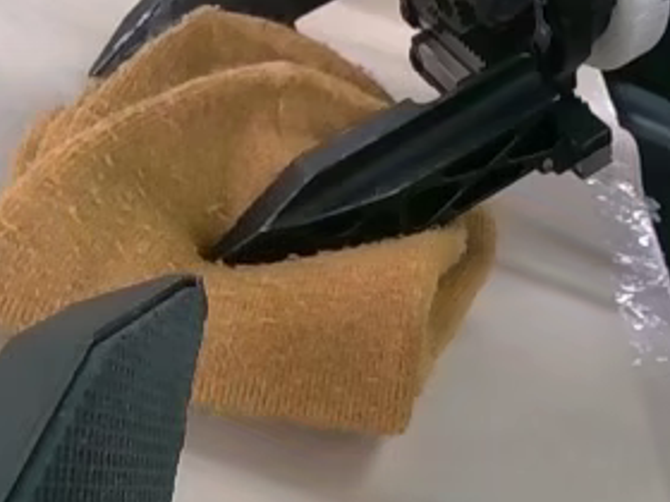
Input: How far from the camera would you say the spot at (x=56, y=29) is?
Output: around 247 millimeters
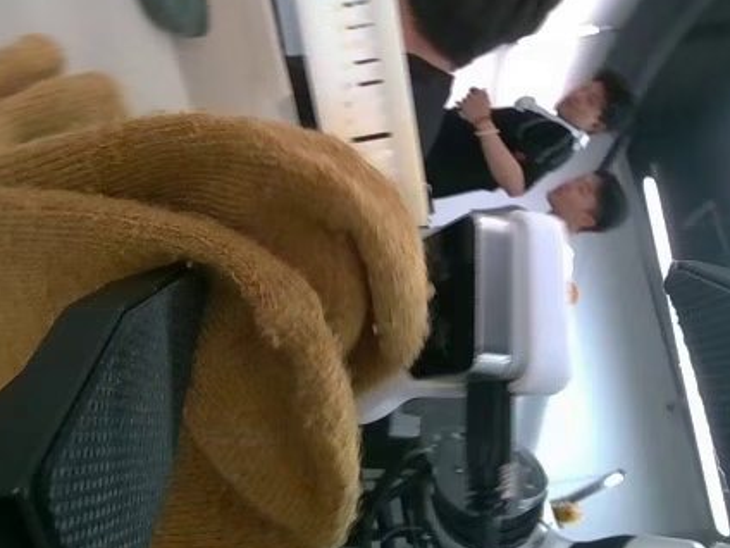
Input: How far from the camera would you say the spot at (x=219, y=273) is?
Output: around 94 millimeters
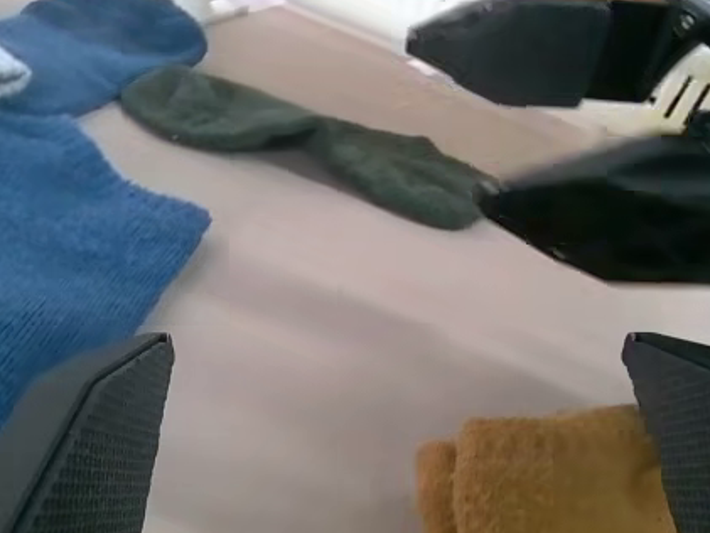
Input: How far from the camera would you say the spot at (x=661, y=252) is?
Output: around 113 millimeters
